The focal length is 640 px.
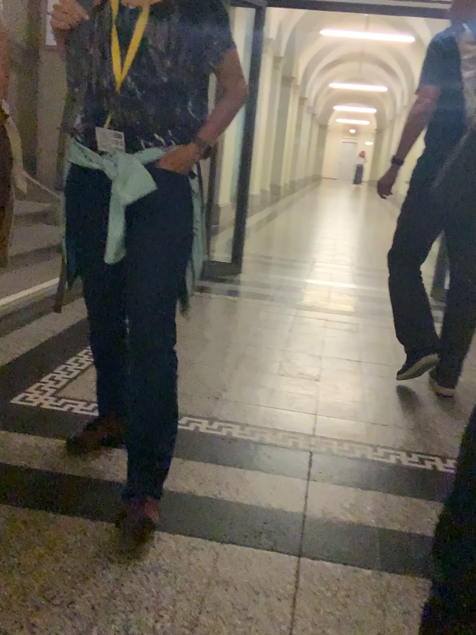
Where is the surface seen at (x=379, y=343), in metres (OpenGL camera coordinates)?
(0.80, -0.15, -3.59)

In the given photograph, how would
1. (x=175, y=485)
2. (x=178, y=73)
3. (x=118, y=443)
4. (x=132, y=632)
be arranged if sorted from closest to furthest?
(x=132, y=632) → (x=178, y=73) → (x=175, y=485) → (x=118, y=443)

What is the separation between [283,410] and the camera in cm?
255

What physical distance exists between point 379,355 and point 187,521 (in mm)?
1904

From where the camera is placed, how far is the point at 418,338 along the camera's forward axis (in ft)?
9.23

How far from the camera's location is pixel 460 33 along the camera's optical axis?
239 centimetres

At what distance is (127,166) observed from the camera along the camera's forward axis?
1598 mm

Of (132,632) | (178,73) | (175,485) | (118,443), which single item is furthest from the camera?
(118,443)

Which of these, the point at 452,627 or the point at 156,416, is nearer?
the point at 452,627

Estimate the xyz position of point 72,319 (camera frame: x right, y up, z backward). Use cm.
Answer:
(-87, -1, -337)

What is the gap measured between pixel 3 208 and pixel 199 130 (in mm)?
567

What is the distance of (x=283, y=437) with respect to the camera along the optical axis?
2.31 metres

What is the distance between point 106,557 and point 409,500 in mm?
928

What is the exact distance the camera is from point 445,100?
2537mm

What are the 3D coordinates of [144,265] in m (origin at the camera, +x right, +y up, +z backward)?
(-0.25, 0.14, -1.73)

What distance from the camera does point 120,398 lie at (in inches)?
81.8

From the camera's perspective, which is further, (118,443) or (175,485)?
(118,443)

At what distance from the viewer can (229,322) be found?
374cm

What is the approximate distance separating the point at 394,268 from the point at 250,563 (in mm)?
1692

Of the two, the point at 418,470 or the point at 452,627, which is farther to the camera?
the point at 418,470

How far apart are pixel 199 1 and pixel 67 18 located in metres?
0.36

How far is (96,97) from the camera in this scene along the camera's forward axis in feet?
5.42

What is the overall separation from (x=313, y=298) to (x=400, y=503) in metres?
2.71
